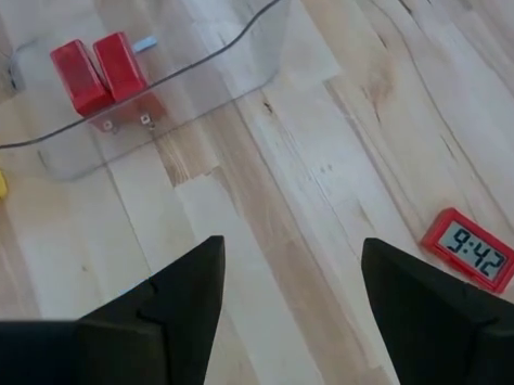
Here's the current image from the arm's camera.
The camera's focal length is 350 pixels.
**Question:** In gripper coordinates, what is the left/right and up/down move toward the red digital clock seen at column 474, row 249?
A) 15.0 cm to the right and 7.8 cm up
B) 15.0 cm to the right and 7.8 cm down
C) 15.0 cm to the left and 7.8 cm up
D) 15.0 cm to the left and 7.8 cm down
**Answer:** B)

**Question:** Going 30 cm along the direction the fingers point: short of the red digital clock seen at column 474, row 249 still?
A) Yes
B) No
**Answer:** B)

